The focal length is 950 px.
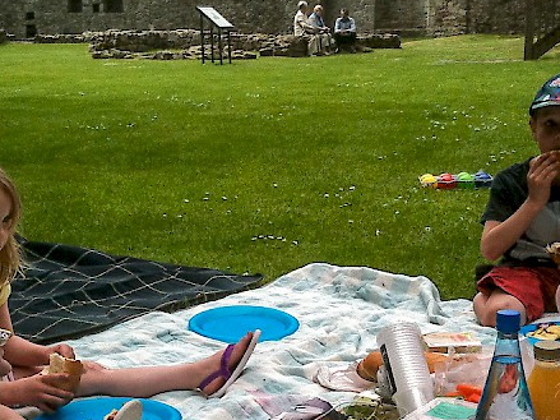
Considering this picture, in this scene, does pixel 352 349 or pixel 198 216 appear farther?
pixel 198 216

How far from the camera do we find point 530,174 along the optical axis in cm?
384

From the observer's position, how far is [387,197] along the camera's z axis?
6.86 metres

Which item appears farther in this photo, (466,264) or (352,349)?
(466,264)

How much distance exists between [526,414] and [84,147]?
7.70 meters

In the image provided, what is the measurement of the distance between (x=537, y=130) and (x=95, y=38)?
22805mm

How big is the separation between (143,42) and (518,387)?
25.0 meters

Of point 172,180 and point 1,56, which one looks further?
point 1,56

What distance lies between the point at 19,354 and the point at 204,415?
72cm

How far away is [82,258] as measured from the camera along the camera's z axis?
515cm

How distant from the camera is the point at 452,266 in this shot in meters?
5.13

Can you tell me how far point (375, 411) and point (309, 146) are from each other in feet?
20.8

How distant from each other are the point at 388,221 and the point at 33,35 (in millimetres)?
33566

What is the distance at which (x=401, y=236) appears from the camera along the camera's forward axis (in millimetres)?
5767

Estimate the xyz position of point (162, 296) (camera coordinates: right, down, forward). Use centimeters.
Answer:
(-56, 42, 453)

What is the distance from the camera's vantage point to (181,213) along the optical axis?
6517mm

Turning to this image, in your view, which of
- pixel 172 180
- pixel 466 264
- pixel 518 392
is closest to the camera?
pixel 518 392

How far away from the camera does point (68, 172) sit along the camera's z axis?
811cm

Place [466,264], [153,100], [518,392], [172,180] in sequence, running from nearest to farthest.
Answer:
[518,392], [466,264], [172,180], [153,100]

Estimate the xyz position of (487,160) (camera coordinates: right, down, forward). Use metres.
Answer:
(1.73, -0.41, 7.88)

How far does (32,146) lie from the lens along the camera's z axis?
9.45 m

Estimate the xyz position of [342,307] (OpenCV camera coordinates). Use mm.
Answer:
(288, 446, 4348)

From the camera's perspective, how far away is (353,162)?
8241 mm
